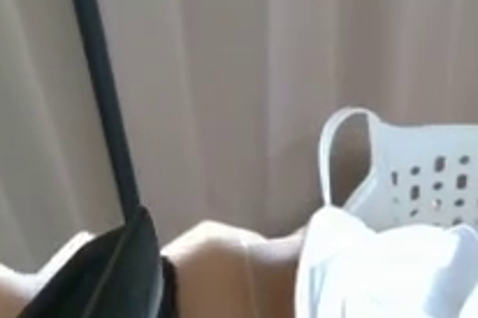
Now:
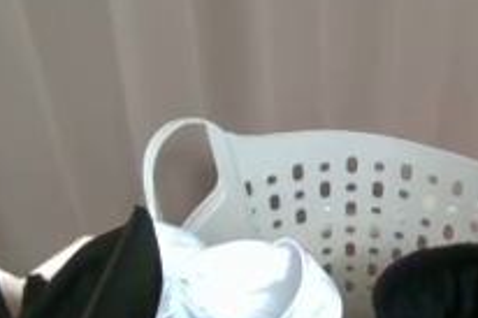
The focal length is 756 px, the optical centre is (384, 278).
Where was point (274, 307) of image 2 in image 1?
[454, 289]
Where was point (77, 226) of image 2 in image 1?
[202, 211]
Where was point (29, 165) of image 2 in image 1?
[167, 151]
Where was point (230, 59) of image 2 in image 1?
[369, 54]
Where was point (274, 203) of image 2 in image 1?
[415, 193]
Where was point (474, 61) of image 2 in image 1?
out of view
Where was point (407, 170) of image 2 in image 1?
out of view
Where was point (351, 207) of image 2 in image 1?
out of view
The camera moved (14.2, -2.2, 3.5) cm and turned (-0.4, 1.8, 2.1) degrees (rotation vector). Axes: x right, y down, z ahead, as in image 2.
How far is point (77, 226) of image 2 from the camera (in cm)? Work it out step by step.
Match in image 1: (202, 211)
Lens distortion: small
Without the rotation = (202, 211) rotated by (0.4, -1.8, -2.1) degrees = (174, 212)
Disparity in x = 174 − 77 = 97 px
Pixels from centre = 174 − 384 = -210 px
Depth = (focal length × move right − pixels from centre × move ahead) ÷ disparity = (756 × 14.2 − (-210) × 3.5) ÷ 97 = (10735.2 − (-735)) ÷ 97 = 11470.2 ÷ 97 = 118.2 cm
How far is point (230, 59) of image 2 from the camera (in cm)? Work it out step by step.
Match in image 1: (369, 54)
Lens distortion: small
Without the rotation = (369, 54) rotated by (0.4, -1.8, -2.1) degrees = (337, 49)
Disparity in x = 337 − 230 = 107 px
Pixels from centre = 337 − 384 = -47 px
Depth = (focal length × move right − pixels from centre × move ahead) ÷ disparity = (756 × 14.2 − (-47) × 3.5) ÷ 107 = (10735.2 − (-164.5)) ÷ 107 = 10899.7 ÷ 107 = 101.9 cm
